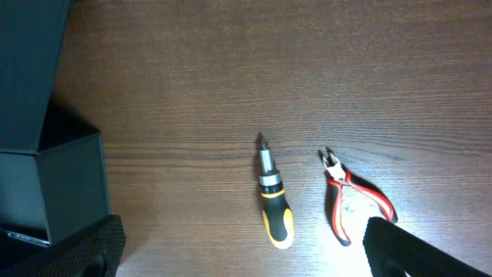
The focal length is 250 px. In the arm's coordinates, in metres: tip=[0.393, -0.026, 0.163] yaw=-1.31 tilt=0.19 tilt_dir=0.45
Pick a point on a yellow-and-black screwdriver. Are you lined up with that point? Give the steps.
Yellow-and-black screwdriver: pixel (277, 214)
Where the gripper would land: (250, 132)
Error right in the picture ≈ 0.029 m
Error up in the picture ≈ -0.078 m
Picture right, in the arm's axes = (cos(yaw), sin(yaw)) = (cos(-1.31), sin(-1.31)) = (0.258, -0.966)
Picture up, in the arm's axes = (-sin(yaw), cos(yaw)) = (0.966, 0.258)
Move = error right × picture right + error up × picture up = 0.029 × (0.258, -0.966) + (-0.078) × (0.966, 0.258) = (-0.068, -0.048) m
New position = tip + move = (0.393, -0.026) + (-0.068, -0.048) = (0.325, -0.074) m
Length of the move = √((-0.068)² + (-0.048)²) = 0.083 m
Lined up (within 0.02 m)? 0.083 ≥ 0.02, so no
